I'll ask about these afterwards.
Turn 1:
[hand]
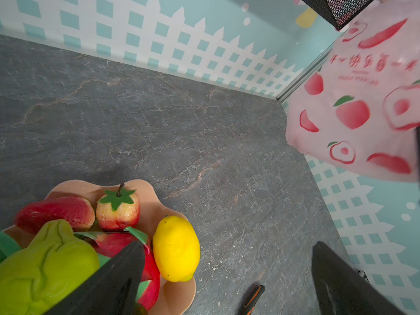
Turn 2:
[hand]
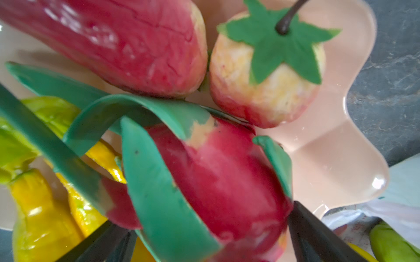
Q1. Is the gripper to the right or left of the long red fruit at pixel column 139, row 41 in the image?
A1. right

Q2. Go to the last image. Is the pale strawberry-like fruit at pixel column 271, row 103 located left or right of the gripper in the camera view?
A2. right

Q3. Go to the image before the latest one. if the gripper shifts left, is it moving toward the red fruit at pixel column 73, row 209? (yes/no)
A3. yes

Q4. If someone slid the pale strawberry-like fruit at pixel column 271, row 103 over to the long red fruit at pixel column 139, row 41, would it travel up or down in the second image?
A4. up

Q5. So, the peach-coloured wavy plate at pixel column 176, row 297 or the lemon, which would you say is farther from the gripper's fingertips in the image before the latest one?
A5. the peach-coloured wavy plate

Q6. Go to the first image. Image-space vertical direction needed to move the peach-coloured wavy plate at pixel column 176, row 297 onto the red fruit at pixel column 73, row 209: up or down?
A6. up

